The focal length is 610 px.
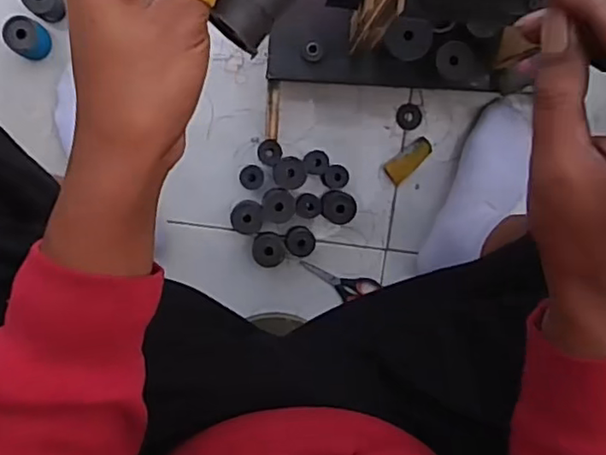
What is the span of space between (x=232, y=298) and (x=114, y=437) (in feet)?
1.666

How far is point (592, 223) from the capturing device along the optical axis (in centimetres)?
28.2

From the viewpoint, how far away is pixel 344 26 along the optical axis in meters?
0.751

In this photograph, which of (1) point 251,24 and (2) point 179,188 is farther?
(2) point 179,188

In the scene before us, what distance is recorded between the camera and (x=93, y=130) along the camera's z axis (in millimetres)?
295

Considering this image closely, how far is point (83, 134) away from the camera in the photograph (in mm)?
300

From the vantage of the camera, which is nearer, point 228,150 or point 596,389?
point 596,389

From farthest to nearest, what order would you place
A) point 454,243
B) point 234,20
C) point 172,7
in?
point 454,243, point 234,20, point 172,7

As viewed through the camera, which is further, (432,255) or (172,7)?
(432,255)

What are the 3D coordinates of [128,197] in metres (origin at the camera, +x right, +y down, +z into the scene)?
(-0.088, -0.015, 0.307)

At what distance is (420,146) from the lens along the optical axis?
84.8 cm

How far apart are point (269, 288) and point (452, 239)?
265 millimetres

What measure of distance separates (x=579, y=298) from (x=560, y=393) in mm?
81

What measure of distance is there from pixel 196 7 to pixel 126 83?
50 millimetres

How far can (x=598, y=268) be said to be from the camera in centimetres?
29.7

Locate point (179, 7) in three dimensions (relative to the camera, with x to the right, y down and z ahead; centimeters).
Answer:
(-5.9, -10.4, 29.1)

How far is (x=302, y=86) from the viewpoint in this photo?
847 millimetres

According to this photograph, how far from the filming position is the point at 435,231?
0.818m

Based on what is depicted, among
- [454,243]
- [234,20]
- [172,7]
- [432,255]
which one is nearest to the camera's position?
[172,7]

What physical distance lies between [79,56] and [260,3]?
0.105 m

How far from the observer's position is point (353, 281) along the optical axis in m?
0.862

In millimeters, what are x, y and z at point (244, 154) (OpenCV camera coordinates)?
(-81, -100, 839)

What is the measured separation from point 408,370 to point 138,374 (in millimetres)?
240
